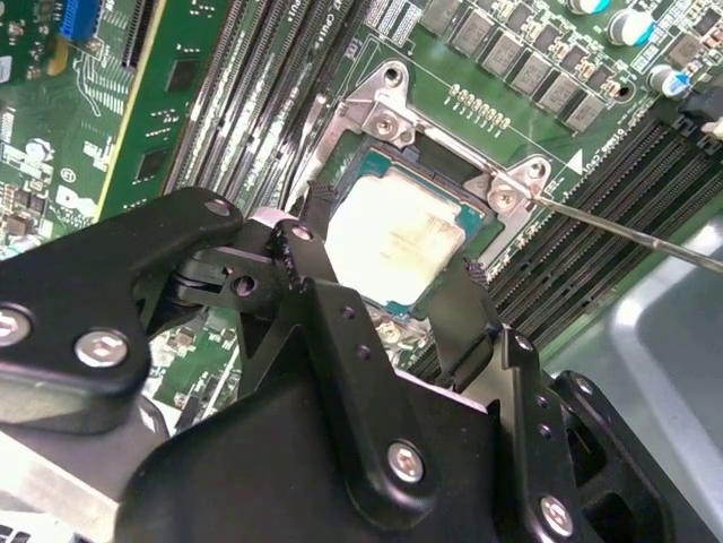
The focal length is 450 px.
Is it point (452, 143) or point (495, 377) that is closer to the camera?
point (495, 377)

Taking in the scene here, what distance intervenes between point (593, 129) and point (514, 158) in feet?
0.082

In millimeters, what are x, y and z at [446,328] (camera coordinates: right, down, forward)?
(27, 18, 137)

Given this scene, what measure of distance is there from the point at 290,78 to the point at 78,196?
9.3 centimetres

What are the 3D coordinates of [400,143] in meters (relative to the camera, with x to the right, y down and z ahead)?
(0.013, -0.040, 0.142)

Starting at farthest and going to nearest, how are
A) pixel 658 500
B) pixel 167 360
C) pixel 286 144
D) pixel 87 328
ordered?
pixel 167 360 → pixel 286 144 → pixel 658 500 → pixel 87 328

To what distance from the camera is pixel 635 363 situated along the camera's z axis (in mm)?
158

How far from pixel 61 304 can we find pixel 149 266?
1.7cm

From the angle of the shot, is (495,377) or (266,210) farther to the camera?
(266,210)

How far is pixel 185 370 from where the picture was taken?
212mm

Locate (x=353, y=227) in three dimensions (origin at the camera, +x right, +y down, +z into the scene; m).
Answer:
(-0.002, -0.014, 0.154)

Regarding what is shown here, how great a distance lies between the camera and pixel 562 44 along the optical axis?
0.415ft

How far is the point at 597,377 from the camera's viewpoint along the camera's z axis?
16.8 cm

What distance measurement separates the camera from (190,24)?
0.365 ft

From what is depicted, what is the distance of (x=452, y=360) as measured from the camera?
126 mm

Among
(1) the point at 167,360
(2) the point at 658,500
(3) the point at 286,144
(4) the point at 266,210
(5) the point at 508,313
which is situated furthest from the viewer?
(1) the point at 167,360

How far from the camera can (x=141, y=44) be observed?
126 mm

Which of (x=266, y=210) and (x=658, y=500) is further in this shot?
(x=266, y=210)

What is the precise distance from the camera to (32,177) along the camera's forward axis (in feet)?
0.528

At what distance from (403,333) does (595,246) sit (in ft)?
0.258

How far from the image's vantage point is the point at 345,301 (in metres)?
0.088

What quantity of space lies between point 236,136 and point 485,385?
0.352ft

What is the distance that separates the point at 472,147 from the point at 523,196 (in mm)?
23
